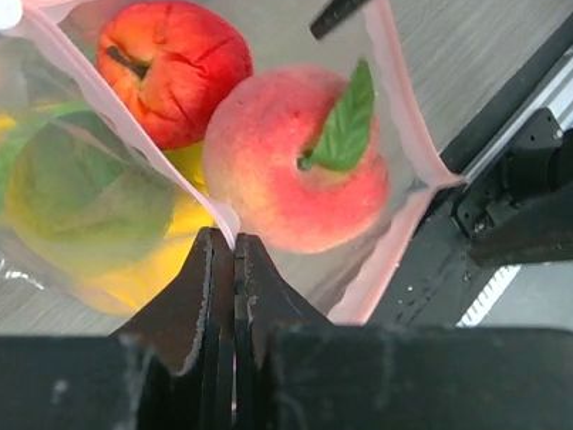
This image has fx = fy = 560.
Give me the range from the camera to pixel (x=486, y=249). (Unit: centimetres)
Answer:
18.8 cm
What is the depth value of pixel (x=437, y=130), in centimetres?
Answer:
60.5 cm
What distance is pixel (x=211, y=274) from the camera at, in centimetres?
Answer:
11.2 cm
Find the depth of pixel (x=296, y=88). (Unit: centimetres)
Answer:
19.9 cm
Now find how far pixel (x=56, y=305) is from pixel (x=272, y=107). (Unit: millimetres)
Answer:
294 mm
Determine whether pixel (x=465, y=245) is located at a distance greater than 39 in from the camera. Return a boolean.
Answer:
false
